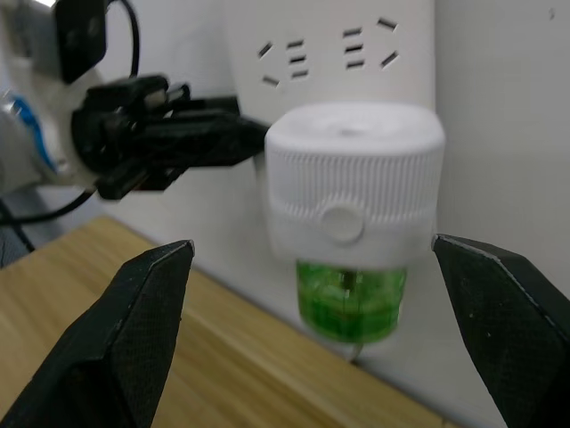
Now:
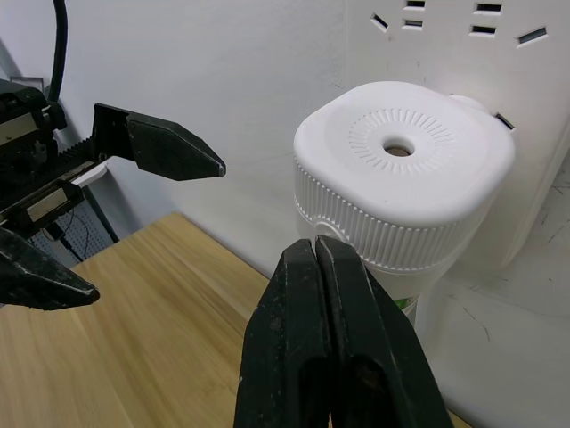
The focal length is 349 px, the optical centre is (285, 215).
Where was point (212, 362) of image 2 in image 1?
hidden
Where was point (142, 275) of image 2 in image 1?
[72, 275]
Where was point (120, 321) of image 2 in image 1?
[52, 317]
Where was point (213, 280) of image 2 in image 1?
hidden
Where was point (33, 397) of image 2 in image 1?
out of view
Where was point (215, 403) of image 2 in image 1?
hidden
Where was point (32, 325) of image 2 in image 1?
out of view
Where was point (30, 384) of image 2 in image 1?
out of view
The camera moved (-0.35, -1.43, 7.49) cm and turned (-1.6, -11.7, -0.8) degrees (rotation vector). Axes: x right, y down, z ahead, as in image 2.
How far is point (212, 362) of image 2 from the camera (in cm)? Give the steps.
Same point in image 1: hidden, so can't triangulate
Depth ≈ 35.8 cm
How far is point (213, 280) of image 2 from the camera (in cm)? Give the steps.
Same point in image 1: hidden, so can't triangulate
Depth ≈ 44.8 cm
